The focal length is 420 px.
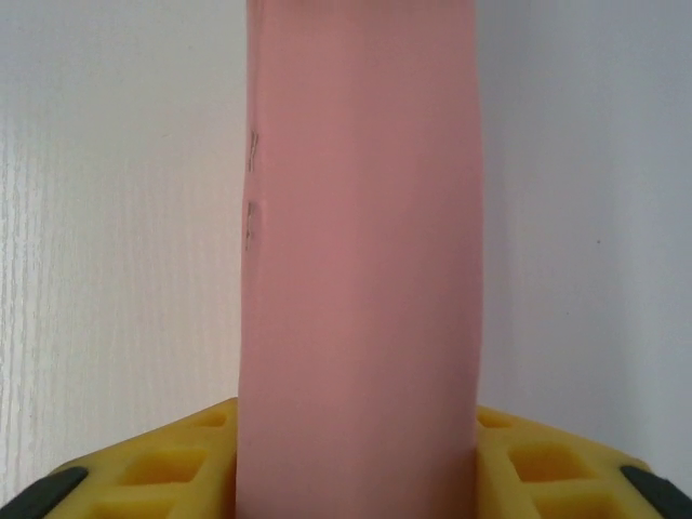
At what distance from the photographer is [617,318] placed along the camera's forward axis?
206 mm

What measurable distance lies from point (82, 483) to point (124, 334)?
10.0 cm

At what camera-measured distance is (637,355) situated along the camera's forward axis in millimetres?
207

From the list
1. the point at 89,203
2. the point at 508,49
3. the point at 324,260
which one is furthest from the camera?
the point at 508,49

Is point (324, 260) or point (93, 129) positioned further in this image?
point (93, 129)

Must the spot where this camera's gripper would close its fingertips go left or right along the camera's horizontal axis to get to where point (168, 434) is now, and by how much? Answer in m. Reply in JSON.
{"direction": "left", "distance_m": 0.033}

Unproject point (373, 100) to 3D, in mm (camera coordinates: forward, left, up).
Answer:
(66, -4, 25)

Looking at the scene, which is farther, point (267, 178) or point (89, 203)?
point (89, 203)

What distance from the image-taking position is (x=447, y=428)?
6.7 cm

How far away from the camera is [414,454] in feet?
0.21

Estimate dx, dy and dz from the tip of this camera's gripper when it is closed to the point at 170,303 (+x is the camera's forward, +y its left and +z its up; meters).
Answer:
(0.062, 0.066, 0.019)

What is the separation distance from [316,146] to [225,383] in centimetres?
12.0

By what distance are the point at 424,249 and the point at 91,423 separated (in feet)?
0.46

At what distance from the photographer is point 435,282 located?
67mm

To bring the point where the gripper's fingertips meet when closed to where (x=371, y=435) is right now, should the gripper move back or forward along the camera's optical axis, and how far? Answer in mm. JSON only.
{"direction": "back", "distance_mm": 30}

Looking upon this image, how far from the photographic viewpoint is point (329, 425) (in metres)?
0.06

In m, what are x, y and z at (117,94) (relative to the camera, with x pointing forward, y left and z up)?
(0.155, 0.086, 0.061)

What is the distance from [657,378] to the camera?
20.9 cm

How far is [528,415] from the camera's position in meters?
0.19

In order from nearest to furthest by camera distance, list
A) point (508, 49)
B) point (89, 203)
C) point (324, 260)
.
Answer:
point (324, 260)
point (89, 203)
point (508, 49)

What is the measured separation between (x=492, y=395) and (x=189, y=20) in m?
0.20

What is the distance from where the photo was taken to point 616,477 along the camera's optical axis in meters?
0.06

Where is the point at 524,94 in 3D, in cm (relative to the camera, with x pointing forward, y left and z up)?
(20.2, -8.5, 7.9)

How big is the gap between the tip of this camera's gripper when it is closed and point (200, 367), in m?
0.08

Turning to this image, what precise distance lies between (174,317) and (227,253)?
0.099 ft
